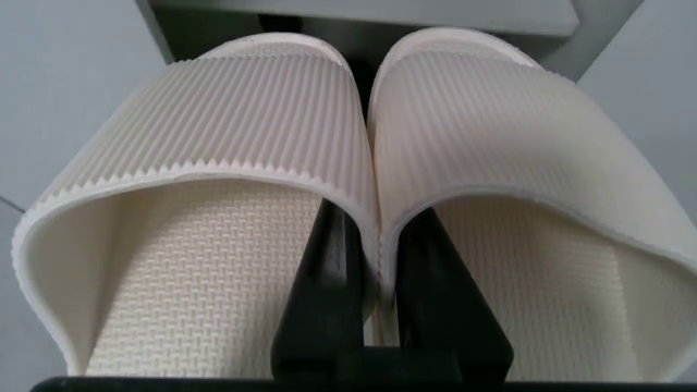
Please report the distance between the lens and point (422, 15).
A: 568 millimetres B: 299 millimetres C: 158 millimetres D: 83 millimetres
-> B
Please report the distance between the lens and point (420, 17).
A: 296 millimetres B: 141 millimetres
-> A
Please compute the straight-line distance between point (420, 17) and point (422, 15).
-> 4 millimetres.
